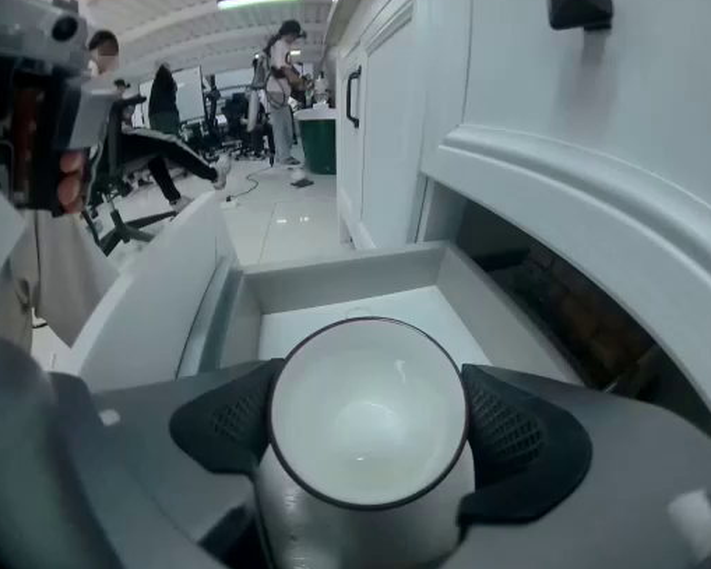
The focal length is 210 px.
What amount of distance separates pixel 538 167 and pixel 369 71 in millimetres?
379

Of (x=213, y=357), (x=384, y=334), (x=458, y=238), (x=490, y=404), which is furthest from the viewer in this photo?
(x=458, y=238)

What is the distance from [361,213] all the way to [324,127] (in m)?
2.162

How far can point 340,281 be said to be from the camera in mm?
216

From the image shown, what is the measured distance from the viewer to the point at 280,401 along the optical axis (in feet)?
0.248

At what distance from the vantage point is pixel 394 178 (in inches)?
10.18

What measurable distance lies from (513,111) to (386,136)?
223 millimetres

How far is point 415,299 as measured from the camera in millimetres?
235

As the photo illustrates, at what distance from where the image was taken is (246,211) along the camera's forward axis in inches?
63.07

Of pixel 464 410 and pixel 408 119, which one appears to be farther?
pixel 408 119

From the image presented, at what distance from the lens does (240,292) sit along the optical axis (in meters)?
0.176

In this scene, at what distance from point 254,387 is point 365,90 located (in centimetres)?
46.8

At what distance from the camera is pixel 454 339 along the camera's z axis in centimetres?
19.4

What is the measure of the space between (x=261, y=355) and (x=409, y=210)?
21.9 centimetres

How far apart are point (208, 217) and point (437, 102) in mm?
219

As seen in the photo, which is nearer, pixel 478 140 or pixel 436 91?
pixel 478 140

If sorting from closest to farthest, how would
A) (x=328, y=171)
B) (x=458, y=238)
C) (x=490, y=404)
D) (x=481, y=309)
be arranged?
(x=490, y=404), (x=481, y=309), (x=458, y=238), (x=328, y=171)

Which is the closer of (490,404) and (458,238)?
(490,404)

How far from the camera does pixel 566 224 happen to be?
67mm

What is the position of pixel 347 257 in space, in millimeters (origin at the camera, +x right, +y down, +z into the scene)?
(-8, -26, 205)

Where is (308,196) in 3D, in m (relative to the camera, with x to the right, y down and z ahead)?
(-0.439, -0.789, 1.794)

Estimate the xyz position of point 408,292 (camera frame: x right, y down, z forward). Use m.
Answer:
(0.062, 0.010, 0.243)

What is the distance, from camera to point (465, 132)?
4.62 inches
